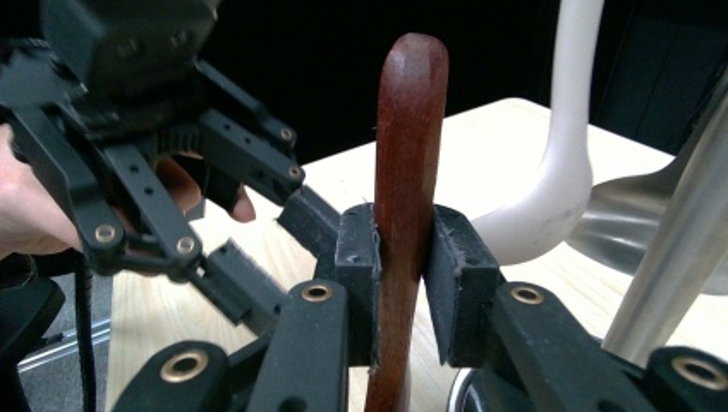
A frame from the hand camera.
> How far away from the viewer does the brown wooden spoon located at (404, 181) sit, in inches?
3 in
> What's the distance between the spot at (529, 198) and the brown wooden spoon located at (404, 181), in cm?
8 cm
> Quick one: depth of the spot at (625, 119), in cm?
121 cm
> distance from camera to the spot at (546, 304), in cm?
7 cm
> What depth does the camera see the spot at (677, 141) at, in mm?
1108 mm
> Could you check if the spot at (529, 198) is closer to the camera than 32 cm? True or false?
true
